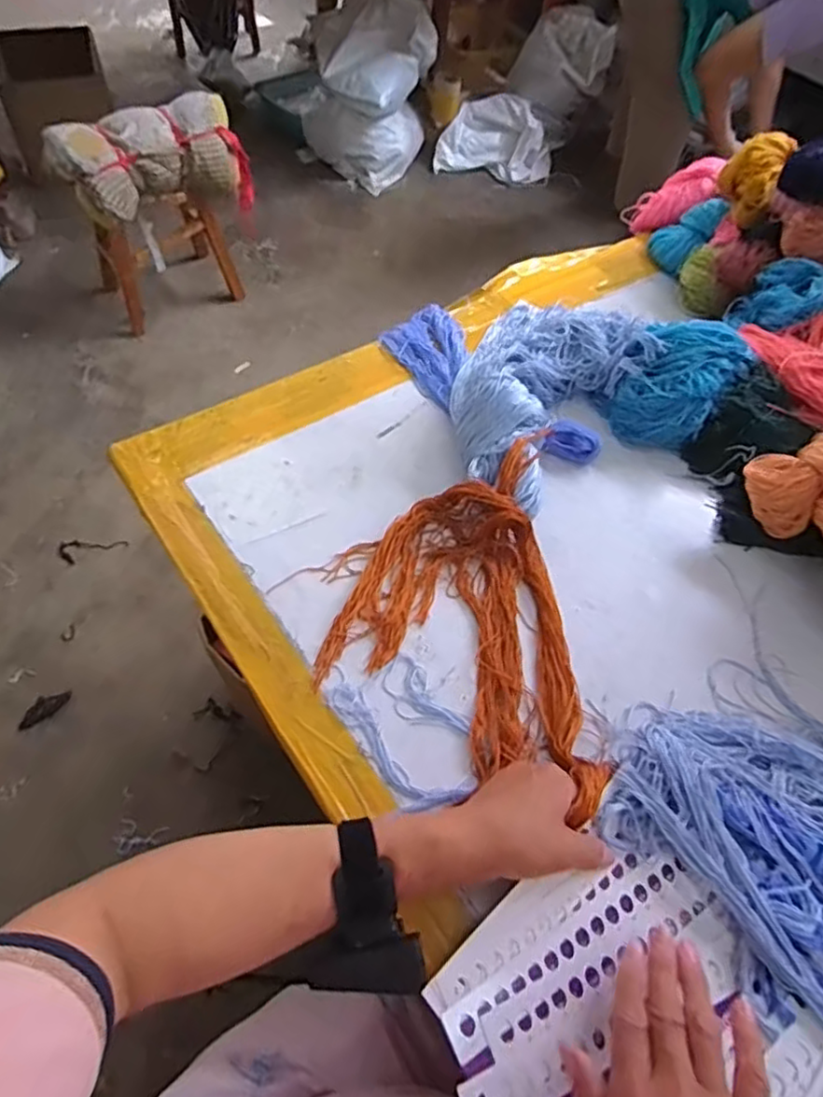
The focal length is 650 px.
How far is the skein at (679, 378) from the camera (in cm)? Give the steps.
Edge pixels: (719, 322), (622, 442)
True span ≈ 17.1 cm
Apparent span = √((719 - 622)² + (442 - 322)²) = 154 px
Distance = focal length · true span / apparent span = 650 · 17.1 / 154 = 72.2 cm
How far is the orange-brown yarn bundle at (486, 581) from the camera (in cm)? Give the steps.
Edge pixels: (540, 433), (577, 827)
True span ≈ 34.0 cm
Apparent span = √((577 - 540)² + (827 - 433)²) = 396 px
Distance = focal length · true span / apparent span = 650 · 34.0 / 396 = 55.8 cm
